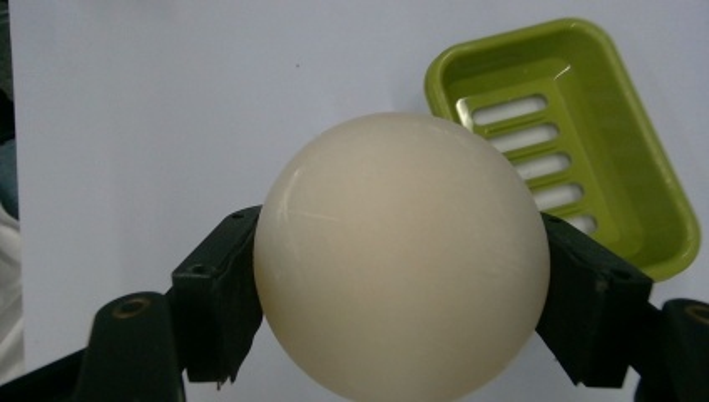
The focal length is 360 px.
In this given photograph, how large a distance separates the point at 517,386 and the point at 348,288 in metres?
0.147

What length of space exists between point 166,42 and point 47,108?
8.2cm

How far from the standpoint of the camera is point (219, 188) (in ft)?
0.669

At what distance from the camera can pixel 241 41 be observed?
8.83 inches

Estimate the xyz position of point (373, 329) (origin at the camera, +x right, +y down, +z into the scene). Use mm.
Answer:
(4, 26, 73)

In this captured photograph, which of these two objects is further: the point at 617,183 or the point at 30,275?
the point at 30,275

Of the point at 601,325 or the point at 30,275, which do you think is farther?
the point at 30,275

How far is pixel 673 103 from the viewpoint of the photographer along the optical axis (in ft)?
0.663

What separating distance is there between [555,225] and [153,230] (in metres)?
0.197

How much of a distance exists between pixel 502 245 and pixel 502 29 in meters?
0.192

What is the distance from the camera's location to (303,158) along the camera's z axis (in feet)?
0.256

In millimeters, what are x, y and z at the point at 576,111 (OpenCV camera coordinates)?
(117, -47, 190)

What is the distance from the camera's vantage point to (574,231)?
0.082m

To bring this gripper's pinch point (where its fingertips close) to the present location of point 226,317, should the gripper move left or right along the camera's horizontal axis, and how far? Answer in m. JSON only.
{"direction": "left", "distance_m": 0.032}

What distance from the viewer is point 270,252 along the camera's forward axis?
7.7cm

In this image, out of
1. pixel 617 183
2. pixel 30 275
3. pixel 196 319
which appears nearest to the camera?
pixel 196 319

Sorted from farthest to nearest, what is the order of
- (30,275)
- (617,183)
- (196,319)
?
(30,275) → (617,183) → (196,319)

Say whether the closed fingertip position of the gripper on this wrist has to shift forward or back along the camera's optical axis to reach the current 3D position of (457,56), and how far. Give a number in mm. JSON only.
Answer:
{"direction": "forward", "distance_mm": 62}

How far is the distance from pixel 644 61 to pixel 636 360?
8.42 inches

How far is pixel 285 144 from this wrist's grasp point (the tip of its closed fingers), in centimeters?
11.3

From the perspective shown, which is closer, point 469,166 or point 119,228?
point 469,166

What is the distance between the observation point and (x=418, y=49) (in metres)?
0.217

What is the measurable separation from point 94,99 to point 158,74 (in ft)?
0.135

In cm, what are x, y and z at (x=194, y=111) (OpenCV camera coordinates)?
(-9.5, -5.3, 21.5)

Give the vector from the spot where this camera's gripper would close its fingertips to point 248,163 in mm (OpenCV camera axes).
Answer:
(-69, -28, 94)

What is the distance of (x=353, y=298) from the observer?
73 millimetres

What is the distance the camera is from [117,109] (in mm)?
218
